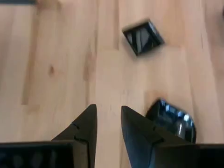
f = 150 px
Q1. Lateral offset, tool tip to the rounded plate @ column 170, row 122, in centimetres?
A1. 10.6 cm right

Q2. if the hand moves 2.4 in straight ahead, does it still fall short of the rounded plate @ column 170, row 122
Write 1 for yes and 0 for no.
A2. 1

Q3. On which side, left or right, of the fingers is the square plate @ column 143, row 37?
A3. right

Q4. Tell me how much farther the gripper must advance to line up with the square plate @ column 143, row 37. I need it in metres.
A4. 0.207 m

